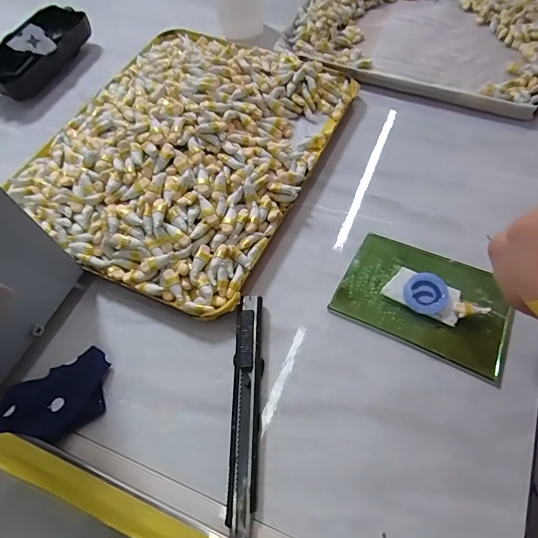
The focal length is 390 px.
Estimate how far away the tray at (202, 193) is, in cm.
29.4
